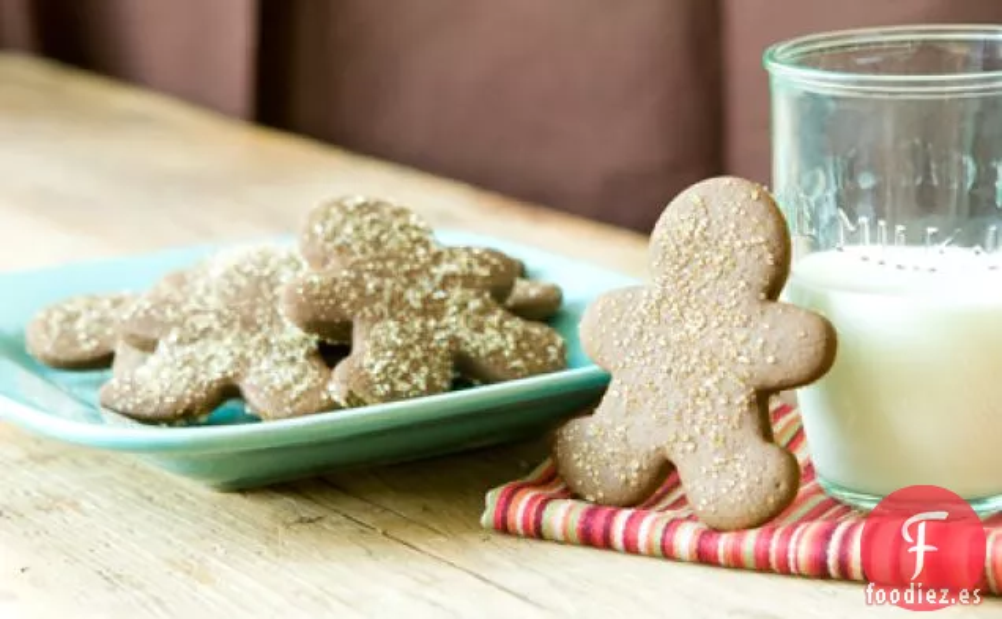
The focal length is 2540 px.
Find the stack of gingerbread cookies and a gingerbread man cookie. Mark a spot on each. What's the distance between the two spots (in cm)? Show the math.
Stack of gingerbread cookies: pixel (309, 325), depth ≈ 77.5 cm
Gingerbread man cookie: pixel (700, 364), depth ≈ 71.5 cm
Gap in the image plane ≈ 11.5 cm
Depth gap = 77.5 − 71.5 = 6.0 cm
Straight-line distance = √(gap in the image plane² + depth gap²) = √(11.5² + 6.0²) = 13.0 cm
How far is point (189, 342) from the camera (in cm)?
78.6
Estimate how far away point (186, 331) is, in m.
0.79
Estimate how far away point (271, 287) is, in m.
0.81
